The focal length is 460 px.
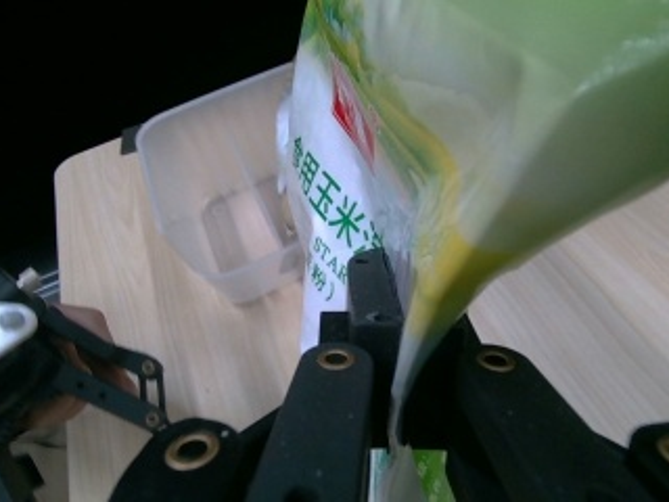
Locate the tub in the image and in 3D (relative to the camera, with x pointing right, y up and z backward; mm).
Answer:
(214, 197), at (-110, 49, -419)

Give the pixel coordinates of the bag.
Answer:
(483,126)

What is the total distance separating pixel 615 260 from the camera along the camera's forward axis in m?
0.320

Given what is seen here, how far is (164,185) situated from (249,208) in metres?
0.081

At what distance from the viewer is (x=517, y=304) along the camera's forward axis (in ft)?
1.024

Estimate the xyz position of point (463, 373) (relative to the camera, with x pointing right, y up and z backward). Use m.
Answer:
(0.020, -0.019, -0.069)

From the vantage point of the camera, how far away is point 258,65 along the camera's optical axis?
0.964 meters

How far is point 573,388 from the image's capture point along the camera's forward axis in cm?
27.3

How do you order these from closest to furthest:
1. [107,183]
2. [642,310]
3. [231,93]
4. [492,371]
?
[492,371] → [642,310] → [231,93] → [107,183]

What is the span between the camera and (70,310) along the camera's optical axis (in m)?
0.242

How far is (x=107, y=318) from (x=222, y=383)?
0.398 ft

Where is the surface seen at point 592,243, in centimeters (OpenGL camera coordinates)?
(19.1, 0.5, -33.1)

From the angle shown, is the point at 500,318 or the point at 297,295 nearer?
the point at 500,318

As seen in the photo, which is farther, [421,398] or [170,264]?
[170,264]

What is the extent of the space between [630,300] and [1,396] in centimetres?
35.4

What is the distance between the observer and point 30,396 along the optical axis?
0.192 m

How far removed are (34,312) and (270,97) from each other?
0.254 metres

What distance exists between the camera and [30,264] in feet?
3.749

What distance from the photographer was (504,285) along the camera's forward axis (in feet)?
1.059
